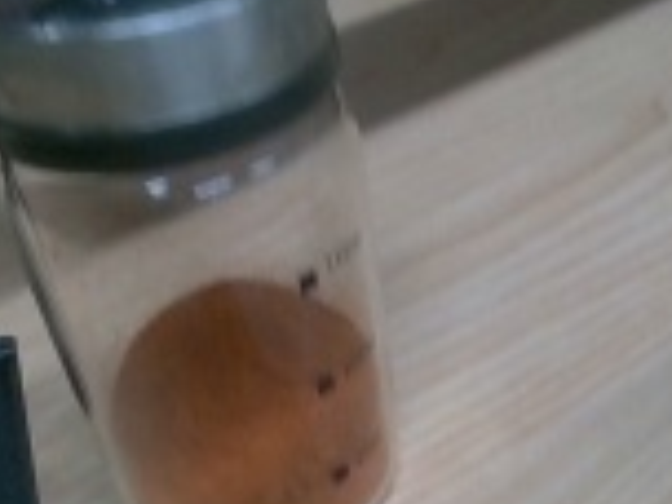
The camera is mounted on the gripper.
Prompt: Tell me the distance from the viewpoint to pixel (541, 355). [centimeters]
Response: 27.6 centimeters

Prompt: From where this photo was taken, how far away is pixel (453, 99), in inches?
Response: 16.2 inches

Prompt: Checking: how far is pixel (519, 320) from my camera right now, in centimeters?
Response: 29.0 centimeters

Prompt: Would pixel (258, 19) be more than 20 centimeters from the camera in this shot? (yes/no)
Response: no

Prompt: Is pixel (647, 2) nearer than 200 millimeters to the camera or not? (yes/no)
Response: no

